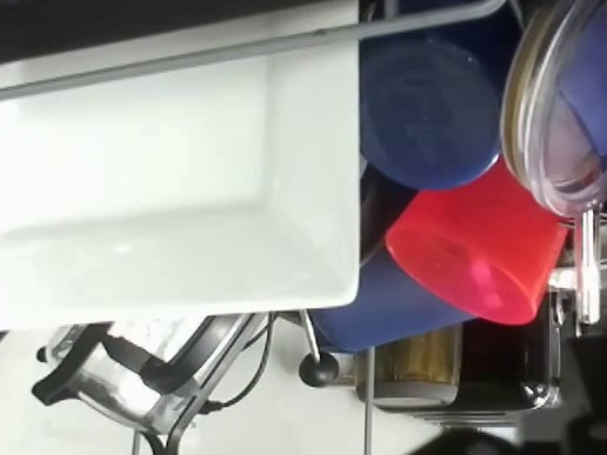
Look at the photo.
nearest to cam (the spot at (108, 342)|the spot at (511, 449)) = spot at (511, 449)
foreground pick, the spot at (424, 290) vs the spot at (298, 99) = spot at (298, 99)
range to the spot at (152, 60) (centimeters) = 31
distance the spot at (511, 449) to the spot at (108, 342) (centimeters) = 41
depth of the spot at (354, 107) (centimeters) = 27
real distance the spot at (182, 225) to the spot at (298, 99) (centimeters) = 6
